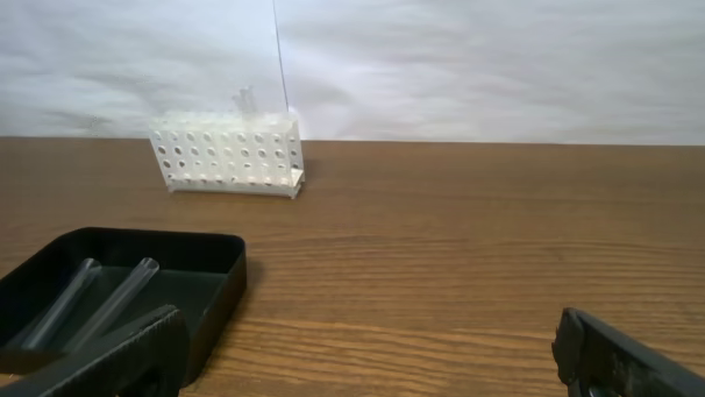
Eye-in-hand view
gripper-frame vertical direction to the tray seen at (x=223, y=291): Down.
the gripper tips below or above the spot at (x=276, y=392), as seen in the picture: Above.
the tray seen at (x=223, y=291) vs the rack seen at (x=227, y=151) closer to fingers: The tray.
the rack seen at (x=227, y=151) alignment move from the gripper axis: 0.181 m to the left, 0.079 m down.
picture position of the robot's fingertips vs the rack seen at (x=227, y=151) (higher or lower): Lower.
